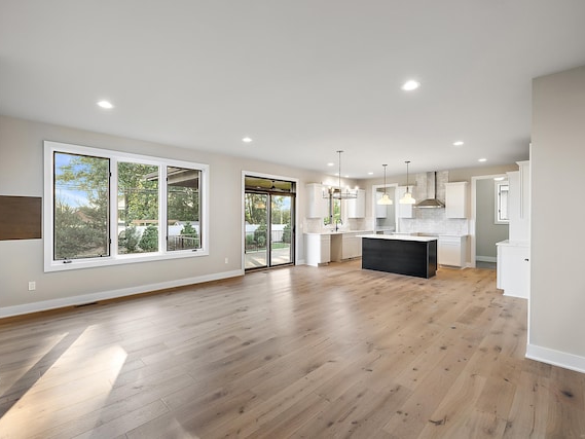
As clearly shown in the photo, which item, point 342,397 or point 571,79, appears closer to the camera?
point 342,397

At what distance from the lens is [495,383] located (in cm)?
243

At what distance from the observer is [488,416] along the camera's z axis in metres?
2.03

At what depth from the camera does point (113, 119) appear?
163 inches

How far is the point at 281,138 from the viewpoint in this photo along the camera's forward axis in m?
5.08

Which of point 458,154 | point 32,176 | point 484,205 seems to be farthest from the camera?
point 484,205

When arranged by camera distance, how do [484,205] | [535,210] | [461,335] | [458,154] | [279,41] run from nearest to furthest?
[279,41]
[535,210]
[461,335]
[458,154]
[484,205]

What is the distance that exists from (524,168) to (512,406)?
4053 mm

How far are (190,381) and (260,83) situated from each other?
9.26 feet

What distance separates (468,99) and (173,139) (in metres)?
4.44

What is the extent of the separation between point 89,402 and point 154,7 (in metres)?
2.79

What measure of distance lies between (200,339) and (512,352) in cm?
322

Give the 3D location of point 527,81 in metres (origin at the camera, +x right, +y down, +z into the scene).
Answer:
(2.30, -1.35, 2.93)

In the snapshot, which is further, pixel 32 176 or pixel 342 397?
pixel 32 176

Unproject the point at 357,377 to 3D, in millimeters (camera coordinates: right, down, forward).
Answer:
(544, 1332, 2509)

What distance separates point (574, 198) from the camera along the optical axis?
266cm

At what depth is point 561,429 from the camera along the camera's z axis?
6.29 ft

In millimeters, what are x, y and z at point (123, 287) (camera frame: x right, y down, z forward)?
(-2847, 1146, 5011)

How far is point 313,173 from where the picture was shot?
28.5 feet

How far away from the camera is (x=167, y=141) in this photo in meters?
5.30

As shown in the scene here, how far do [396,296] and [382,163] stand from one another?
11.7 feet

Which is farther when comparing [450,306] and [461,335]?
[450,306]

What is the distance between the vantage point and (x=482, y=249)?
950 centimetres
